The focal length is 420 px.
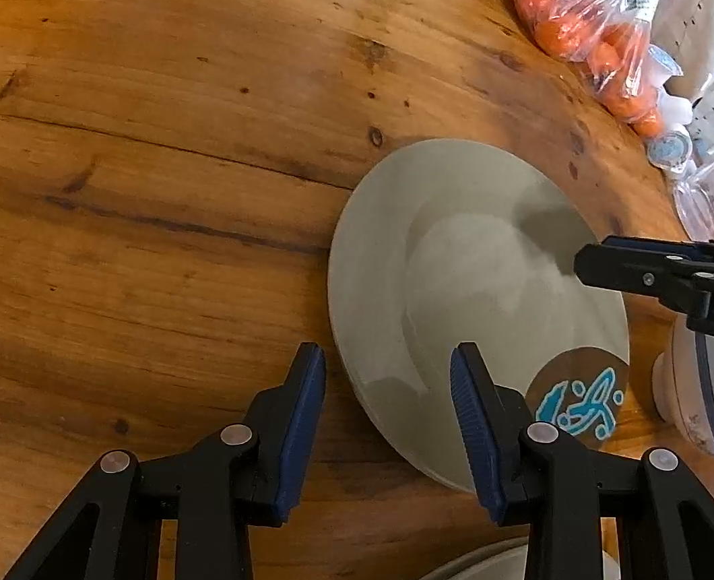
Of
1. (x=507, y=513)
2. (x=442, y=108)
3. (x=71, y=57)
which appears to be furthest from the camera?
(x=442, y=108)

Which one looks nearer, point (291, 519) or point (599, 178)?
point (291, 519)

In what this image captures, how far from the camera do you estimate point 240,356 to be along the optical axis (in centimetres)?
12.8

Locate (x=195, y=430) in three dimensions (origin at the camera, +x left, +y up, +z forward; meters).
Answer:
(0.049, -0.044, 0.115)

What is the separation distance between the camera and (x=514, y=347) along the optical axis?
0.16 m

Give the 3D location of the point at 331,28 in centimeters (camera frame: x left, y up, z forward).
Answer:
(1.6, 14.2, 19.4)

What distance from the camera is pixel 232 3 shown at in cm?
17.5

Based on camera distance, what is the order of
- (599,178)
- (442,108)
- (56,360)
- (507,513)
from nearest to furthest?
(507,513) < (56,360) < (442,108) < (599,178)

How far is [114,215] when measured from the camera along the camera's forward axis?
125 millimetres

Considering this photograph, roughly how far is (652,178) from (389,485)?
33.6 centimetres

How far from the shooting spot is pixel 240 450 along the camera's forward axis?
0.08 meters

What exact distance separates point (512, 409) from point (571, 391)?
87 millimetres

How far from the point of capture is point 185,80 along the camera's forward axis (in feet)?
0.49

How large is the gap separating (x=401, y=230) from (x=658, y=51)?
376mm

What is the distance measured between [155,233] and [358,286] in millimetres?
72

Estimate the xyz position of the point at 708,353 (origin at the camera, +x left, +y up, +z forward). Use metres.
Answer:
(-0.163, -0.035, 0.140)

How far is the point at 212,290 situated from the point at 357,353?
5.1 centimetres

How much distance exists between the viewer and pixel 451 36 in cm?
23.6

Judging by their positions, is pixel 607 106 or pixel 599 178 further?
pixel 607 106

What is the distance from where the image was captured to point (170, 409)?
0.11 meters

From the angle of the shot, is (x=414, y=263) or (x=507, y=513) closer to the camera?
(x=507, y=513)

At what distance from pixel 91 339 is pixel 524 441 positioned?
12.3 cm

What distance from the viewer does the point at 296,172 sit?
15.6 cm
